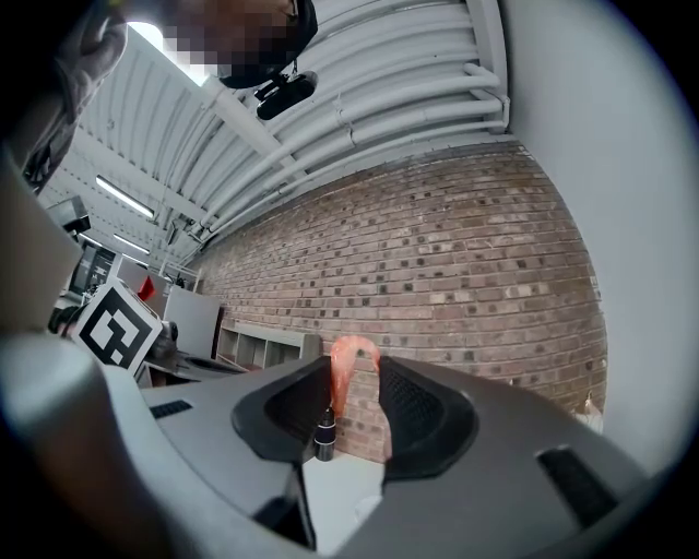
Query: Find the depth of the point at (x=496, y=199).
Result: The depth is 63.4 cm.
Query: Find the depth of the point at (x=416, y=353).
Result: The depth is 61.1 cm.
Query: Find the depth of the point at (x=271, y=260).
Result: The depth is 125.4 cm.
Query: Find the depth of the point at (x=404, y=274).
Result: The depth is 74.0 cm.
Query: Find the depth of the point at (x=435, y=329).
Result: The depth is 61.0 cm.
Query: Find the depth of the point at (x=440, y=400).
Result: The depth is 5.2 cm.
